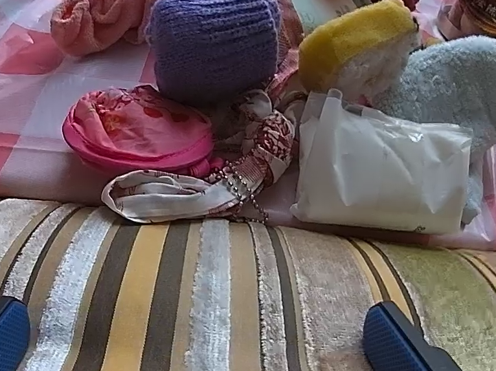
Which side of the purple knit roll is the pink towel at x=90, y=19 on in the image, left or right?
left
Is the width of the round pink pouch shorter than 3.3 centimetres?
no
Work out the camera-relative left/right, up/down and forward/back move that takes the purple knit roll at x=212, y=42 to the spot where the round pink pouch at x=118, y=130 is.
left 4.0 centimetres, then down 4.0 centimetres, then back 0.2 centimetres
